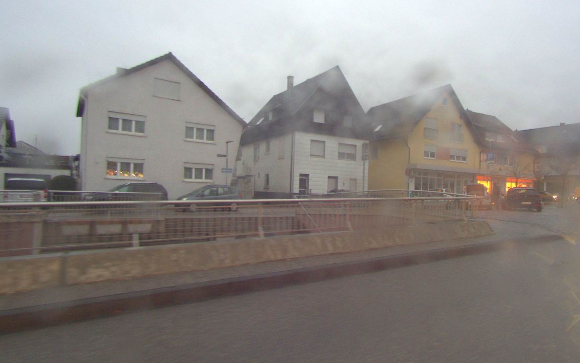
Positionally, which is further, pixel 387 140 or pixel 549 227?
pixel 387 140

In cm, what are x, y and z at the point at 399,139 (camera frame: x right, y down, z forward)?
(1160, -434, 3580)

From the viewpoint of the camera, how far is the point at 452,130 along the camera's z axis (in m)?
38.4

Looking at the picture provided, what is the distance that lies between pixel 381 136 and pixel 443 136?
6947 mm

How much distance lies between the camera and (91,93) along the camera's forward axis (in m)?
21.5

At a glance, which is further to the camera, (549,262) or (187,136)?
(187,136)

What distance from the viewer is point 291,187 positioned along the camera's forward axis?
30.5 m

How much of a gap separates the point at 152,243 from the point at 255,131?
25.3m

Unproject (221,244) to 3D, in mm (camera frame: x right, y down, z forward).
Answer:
(-2833, 2491, 14280)

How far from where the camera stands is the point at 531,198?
1985 centimetres

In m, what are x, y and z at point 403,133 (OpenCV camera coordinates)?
(11.87, -4.84, 35.14)

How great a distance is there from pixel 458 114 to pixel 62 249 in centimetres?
3929

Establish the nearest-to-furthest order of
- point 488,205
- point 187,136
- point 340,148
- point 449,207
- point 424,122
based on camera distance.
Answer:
point 449,207 < point 488,205 < point 187,136 < point 340,148 < point 424,122

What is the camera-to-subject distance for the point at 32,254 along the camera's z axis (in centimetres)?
1125

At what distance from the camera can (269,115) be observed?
35615 millimetres

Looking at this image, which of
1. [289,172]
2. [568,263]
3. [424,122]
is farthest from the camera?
[424,122]

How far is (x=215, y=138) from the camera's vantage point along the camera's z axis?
25.8m

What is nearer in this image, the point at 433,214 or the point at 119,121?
the point at 433,214

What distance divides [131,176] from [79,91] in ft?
18.5

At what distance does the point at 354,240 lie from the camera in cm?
691

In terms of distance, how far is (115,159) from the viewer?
2227 cm

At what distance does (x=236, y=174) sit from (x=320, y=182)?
9986 millimetres

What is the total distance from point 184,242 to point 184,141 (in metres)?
12.6
